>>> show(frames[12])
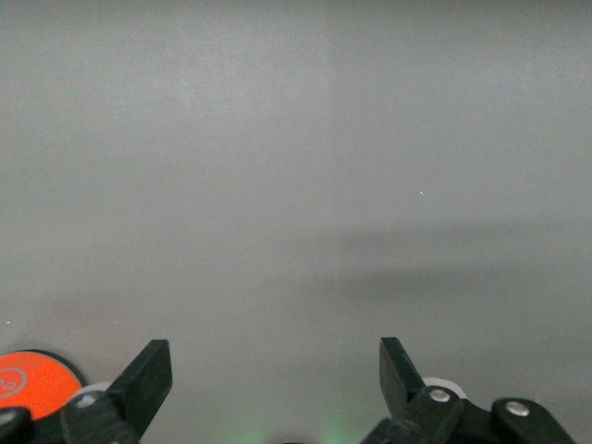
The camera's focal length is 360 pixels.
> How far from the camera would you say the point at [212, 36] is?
Estimated at 0.503 m.
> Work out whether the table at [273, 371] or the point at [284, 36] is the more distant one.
The table at [273, 371] sits farther back.
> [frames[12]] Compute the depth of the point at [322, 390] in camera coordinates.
Estimated at 0.627 m.
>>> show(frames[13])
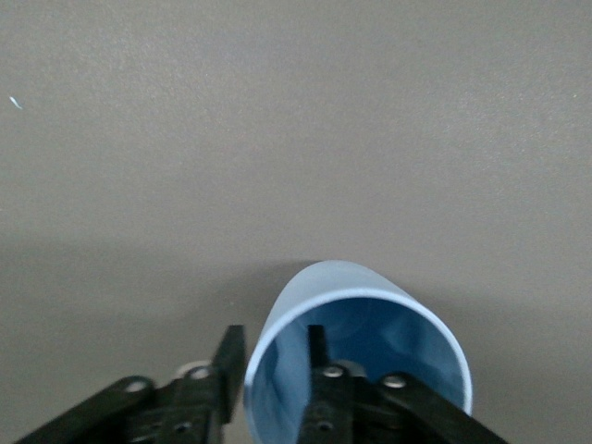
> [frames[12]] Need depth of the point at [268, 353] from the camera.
Estimated at 0.611 m.
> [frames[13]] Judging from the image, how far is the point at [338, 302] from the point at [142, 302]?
About 0.120 m.
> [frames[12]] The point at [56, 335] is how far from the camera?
Close to 0.599 m.
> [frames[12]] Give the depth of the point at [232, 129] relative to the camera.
I'd say 0.531 m.
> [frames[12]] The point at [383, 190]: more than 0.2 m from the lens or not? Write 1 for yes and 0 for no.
1
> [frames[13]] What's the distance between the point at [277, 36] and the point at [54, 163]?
Roughly 0.151 m in a straight line.
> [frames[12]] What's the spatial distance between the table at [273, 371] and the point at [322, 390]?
Looks like 0.094 m.
